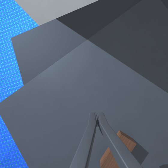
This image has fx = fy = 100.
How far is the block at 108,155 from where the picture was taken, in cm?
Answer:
18.7 cm, roughly.
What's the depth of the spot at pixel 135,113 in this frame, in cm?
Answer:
Estimated at 19.9 cm.
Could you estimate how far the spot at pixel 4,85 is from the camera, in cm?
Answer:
About 127.1 cm.
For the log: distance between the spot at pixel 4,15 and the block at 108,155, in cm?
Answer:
Close to 188.6 cm.
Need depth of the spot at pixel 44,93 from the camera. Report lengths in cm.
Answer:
Roughly 22.7 cm.
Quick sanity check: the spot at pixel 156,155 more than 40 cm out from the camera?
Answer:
No
